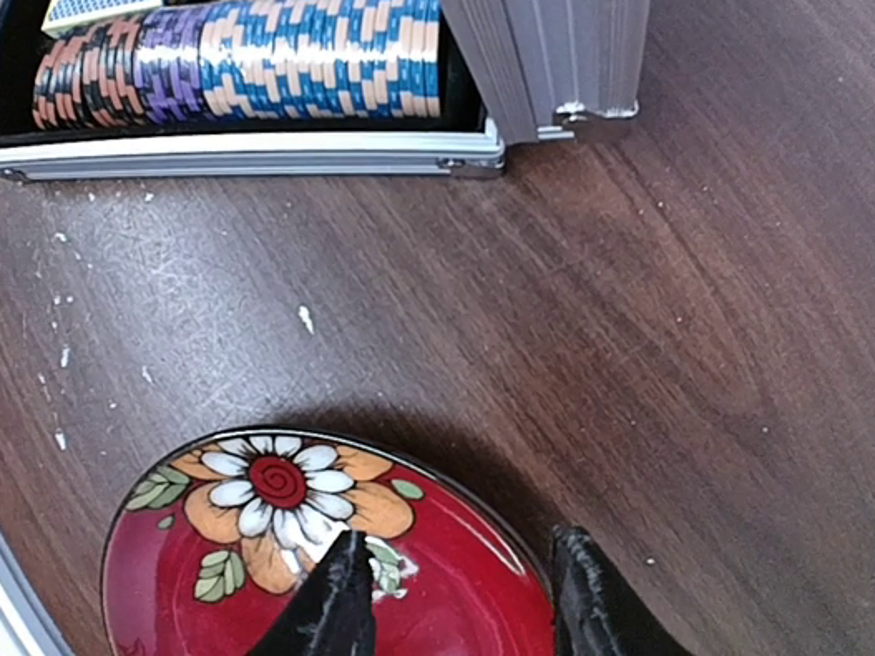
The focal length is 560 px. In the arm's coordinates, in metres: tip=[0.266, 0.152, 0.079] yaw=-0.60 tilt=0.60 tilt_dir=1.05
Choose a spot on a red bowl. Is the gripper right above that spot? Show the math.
Red bowl: at (246, 540)
Where the gripper would land: (473, 490)
Offset right in the picture ≈ -0.073 m
Offset up in the picture ≈ -0.023 m
Picture right, in the arm's axes = (cos(yaw), sin(yaw)) = (cos(-0.60), sin(-0.60)) = (0.825, -0.565)
Picture up, in the arm's axes = (-sin(yaw), cos(yaw)) = (0.565, 0.825)
Move = offset right × picture right + offset up × picture up = -0.073 × (0.825, -0.565) + (-0.023) × (0.565, 0.825) = (-0.073, 0.022) m
Target = tip + move = (0.266, 0.152) + (-0.073, 0.022) = (0.193, 0.174) m
Distance to move = √((-0.073)² + 0.022²) = 0.076 m
Lined up (within 0.02 m)? 0.076 ≥ 0.02, so no
